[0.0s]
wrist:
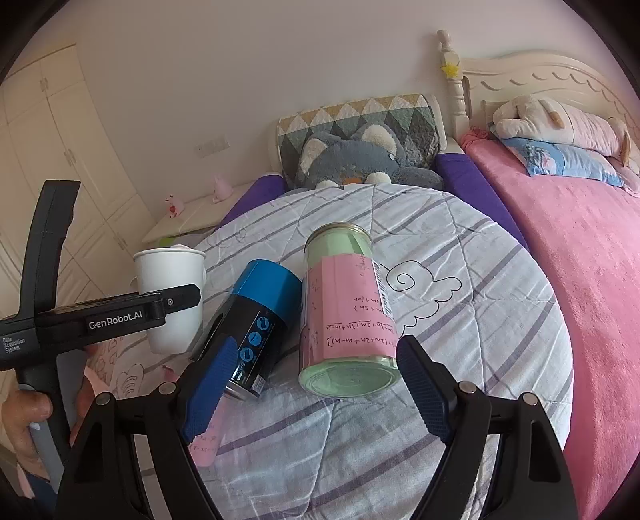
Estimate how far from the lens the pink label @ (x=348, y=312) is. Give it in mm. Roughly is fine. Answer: 145 millimeters
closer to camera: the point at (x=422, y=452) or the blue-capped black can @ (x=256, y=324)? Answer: the point at (x=422, y=452)
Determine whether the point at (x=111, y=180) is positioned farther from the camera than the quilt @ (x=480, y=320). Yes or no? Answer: yes
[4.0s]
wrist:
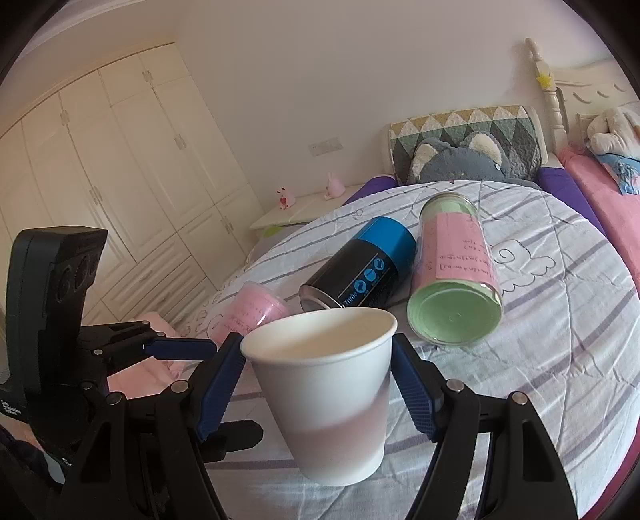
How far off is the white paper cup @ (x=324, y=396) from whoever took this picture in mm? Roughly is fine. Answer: 81 millimeters
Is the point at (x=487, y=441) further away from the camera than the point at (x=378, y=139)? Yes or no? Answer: no
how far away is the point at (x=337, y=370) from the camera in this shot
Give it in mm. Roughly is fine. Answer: 79 millimeters
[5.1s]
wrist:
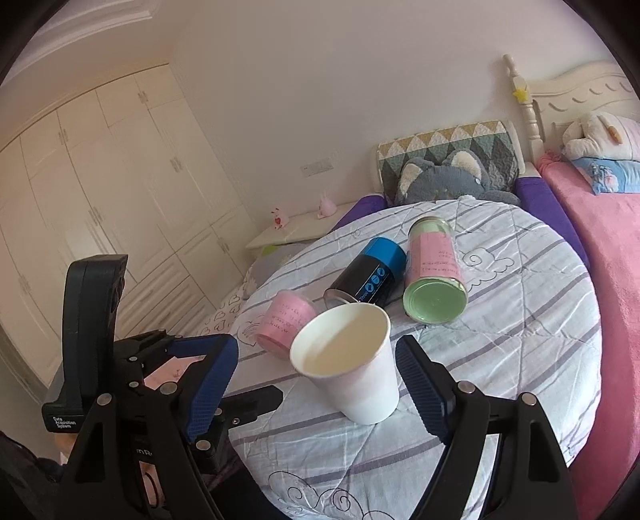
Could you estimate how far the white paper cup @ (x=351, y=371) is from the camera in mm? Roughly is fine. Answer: 133 millimeters
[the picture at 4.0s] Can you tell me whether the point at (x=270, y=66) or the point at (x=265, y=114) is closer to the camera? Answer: the point at (x=270, y=66)
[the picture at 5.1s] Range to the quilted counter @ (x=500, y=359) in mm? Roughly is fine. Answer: 158 millimeters
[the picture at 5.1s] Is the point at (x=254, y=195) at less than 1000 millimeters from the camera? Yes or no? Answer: no
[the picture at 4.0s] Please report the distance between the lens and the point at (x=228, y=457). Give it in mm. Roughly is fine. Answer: 144 millimeters
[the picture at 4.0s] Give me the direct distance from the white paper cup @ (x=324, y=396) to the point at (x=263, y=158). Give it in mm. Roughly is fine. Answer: 1947 millimeters
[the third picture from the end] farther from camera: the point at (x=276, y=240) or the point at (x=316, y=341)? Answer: the point at (x=276, y=240)
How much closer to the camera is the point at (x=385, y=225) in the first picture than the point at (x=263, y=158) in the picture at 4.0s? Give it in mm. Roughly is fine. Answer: 1442 millimeters
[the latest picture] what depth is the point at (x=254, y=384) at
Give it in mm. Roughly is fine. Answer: 273 millimeters
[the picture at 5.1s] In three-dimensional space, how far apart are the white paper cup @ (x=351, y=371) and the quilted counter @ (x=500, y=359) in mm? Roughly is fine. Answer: 140 millimeters
